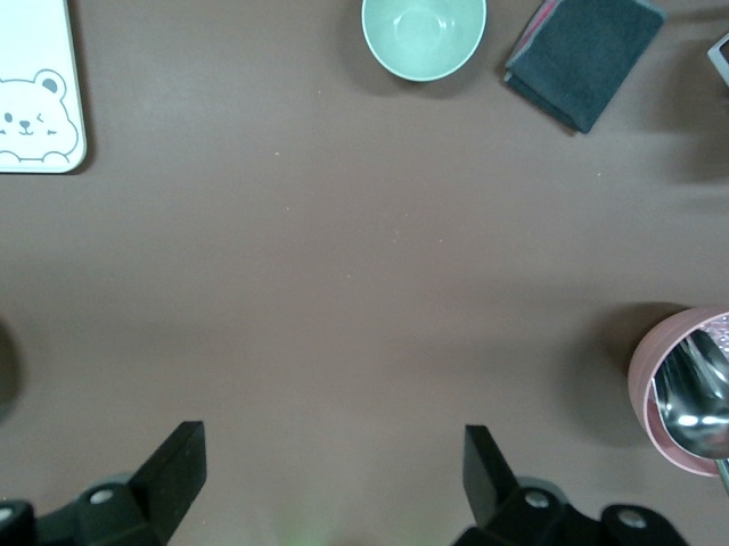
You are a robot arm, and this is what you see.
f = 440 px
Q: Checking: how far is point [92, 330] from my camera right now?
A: I'd say 55.4 centimetres.
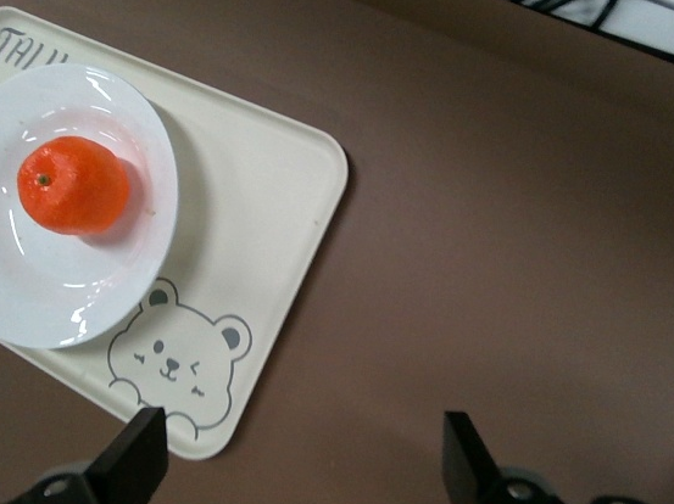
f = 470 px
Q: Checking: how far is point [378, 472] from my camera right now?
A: I'd say 33.3 centimetres.
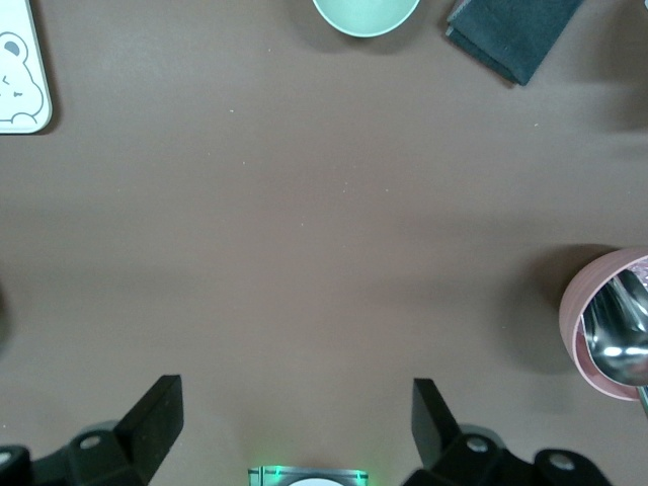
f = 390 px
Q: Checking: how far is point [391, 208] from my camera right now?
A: I'd say 50.4 centimetres.
